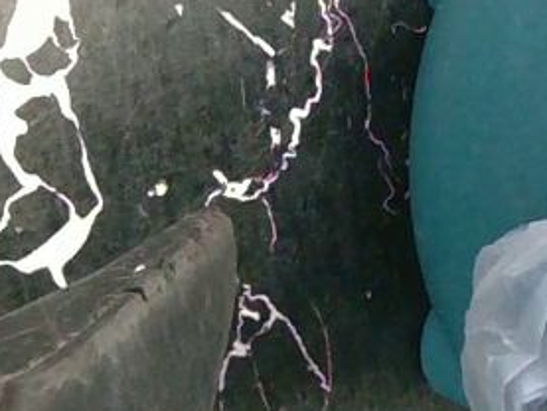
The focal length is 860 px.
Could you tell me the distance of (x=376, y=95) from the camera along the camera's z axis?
0.23 m

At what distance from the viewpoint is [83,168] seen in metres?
0.18

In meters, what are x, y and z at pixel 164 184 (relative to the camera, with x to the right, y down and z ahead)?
(-0.023, -0.005, 0.195)

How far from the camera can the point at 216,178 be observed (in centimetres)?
20.3

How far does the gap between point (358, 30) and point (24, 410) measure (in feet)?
0.52

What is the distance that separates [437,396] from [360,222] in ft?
0.21

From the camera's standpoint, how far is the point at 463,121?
7.47 inches

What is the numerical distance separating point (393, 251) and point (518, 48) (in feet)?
0.27

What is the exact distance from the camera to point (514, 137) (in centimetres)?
17.4

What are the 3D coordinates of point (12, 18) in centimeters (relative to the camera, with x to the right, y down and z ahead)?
(-4.8, -3.6, 17.1)

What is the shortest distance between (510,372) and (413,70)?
0.423ft

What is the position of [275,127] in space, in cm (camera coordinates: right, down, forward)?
(0.1, -1.9, 21.0)

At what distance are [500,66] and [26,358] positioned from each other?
0.399ft

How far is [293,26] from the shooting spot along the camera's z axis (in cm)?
20.9

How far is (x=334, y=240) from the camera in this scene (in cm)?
22.5

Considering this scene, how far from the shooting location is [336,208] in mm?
225

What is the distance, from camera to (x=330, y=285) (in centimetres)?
22.7
